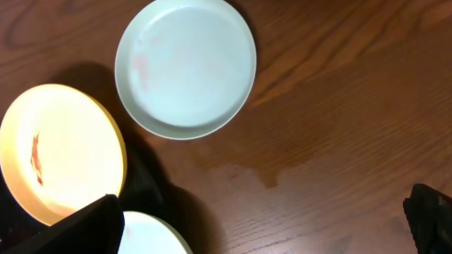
<question>With respect to the picture, does the yellow round plate at (x=61, y=156) head down or up to reach the off-centre pale mint-blue round plate at (x=184, y=62)?</question>
<answer>up</answer>
<question>Estimate the width of the off-centre pale mint-blue round plate at (x=184, y=62): is it below 30 cm?</question>
<answer>yes</answer>
<question>The yellow round plate at (x=61, y=156) doesn't move. Which way, right or left, does the off-centre pale mint-blue round plate at (x=184, y=62) need to travel in the image to reach it?</question>
<answer>left</answer>
